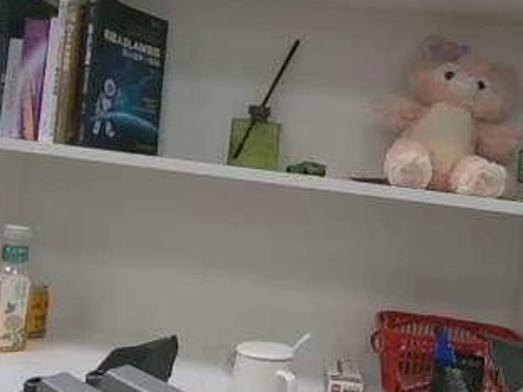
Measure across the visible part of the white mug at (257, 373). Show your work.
Real size ≈ 8.4 cm
Edge pixels: (233, 373), (292, 373)
Size in pixels = 292 - 233 = 59 px
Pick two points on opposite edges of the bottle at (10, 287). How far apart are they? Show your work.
Real size ≈ 20.1 cm
Edge pixels: (5, 350), (16, 225)
Size in pixels = √((16 - 5)² + (350 - 225)²) = 125 px
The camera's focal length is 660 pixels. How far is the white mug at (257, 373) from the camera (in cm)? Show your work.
Distance from the camera = focal length · real size / size in pixels = 660 · 8.4 / 59 = 94.0 cm
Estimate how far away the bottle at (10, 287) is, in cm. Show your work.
Distance from the camera = focal length · real size / size in pixels = 660 · 20.1 / 125 = 106.1 cm
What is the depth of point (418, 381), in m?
1.050
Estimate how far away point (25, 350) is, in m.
1.058
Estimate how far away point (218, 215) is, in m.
1.241
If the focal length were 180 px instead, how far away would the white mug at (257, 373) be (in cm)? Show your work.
Distance from the camera = focal length · real size / size in pixels = 180 · 8.4 / 59 = 25.6 cm
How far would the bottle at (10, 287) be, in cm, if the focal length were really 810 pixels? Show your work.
Distance from the camera = focal length · real size / size in pixels = 810 · 20.1 / 125 = 130.2 cm
